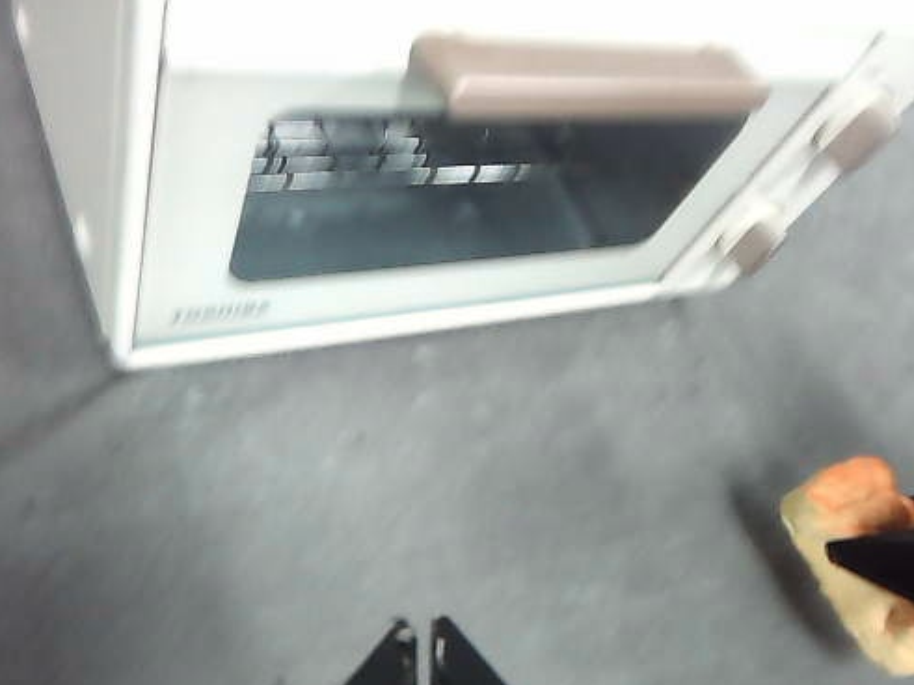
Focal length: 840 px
the handle near 488,79 distance (gripper tips) ... 0.17 meters.
